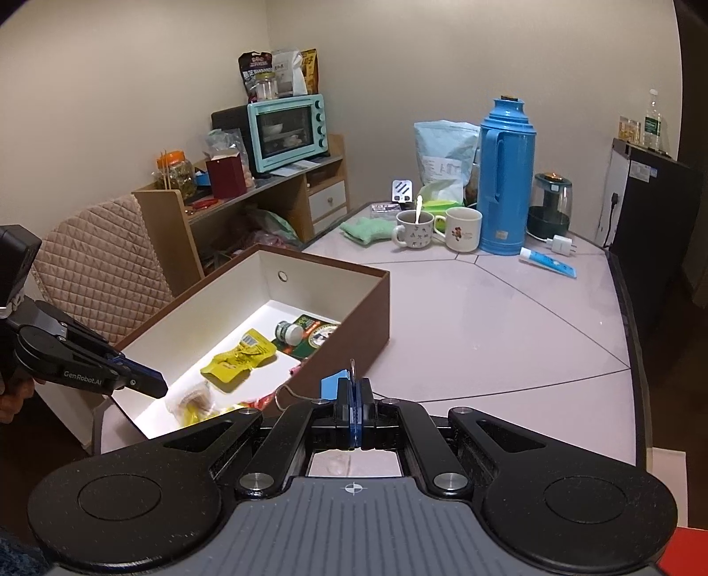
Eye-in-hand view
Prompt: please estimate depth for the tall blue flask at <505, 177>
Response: 23.5 inches

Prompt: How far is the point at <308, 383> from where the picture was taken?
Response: 12.7 inches

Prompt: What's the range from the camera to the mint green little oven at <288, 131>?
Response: 49.8 inches

